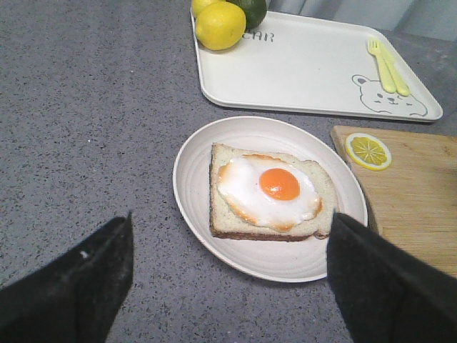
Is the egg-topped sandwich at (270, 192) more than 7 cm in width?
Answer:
Yep.
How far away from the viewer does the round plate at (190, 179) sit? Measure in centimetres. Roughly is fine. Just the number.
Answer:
36
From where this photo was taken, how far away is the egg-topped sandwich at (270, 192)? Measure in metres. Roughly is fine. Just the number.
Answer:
0.34
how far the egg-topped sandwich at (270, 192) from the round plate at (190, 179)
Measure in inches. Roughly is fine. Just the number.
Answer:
3
